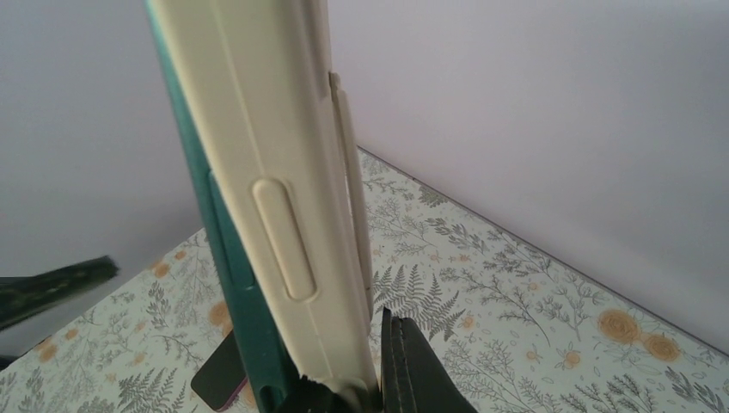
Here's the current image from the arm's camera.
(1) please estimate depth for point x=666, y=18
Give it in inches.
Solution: roughly 9.4 inches
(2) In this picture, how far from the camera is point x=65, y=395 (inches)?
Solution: roughly 20.9 inches
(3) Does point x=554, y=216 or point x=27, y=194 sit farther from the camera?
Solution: point x=27, y=194
